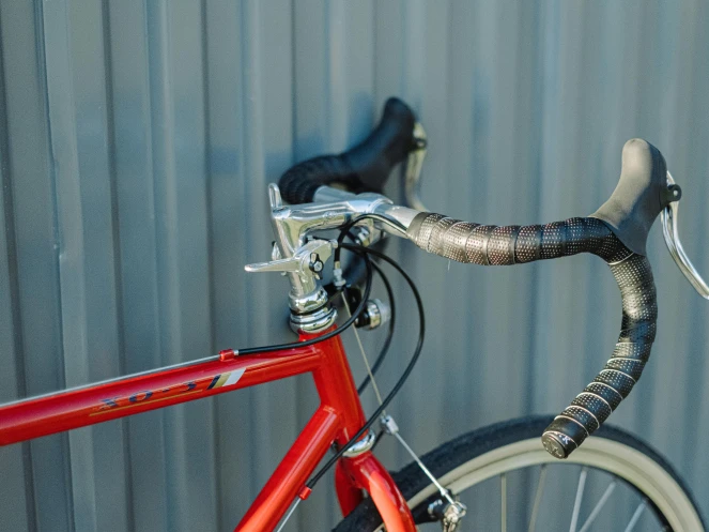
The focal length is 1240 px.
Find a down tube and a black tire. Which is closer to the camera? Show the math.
Down tube: pixel (292, 472), depth: about 94.2 cm
Black tire: pixel (497, 441), depth: about 105.5 cm
Compare the depths: 94.2 < 105.5
Closer to the camera: down tube
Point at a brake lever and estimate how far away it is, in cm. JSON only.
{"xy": [679, 248], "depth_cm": 92.4}
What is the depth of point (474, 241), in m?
0.865
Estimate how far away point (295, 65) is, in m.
1.097
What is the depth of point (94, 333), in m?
1.022
